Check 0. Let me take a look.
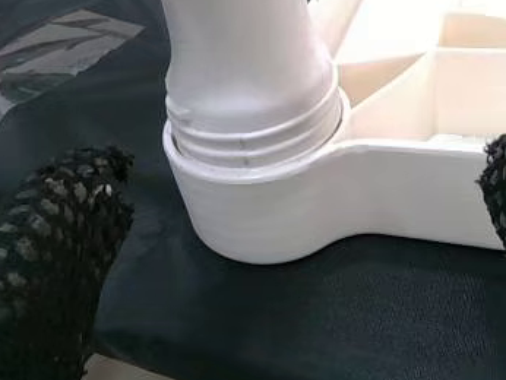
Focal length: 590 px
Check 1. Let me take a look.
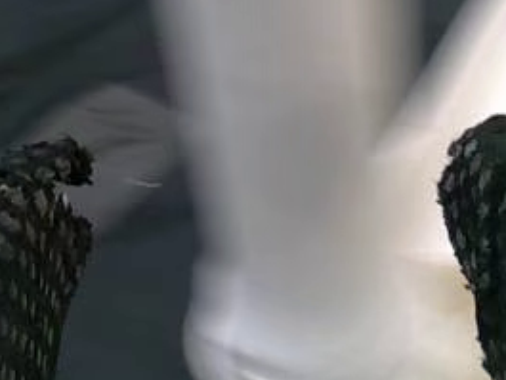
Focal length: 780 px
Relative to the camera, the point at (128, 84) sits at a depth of 372 millimetres.
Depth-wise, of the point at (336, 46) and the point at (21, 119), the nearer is the point at (336, 46).
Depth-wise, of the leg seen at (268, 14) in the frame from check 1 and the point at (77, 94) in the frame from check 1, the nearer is the leg seen at (268, 14) in the frame from check 1.
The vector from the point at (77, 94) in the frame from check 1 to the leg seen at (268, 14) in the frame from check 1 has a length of 261 millimetres.
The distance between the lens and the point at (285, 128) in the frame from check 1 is 140 millimetres.
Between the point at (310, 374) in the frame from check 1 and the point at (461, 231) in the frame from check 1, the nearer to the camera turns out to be the point at (461, 231) in the frame from check 1.
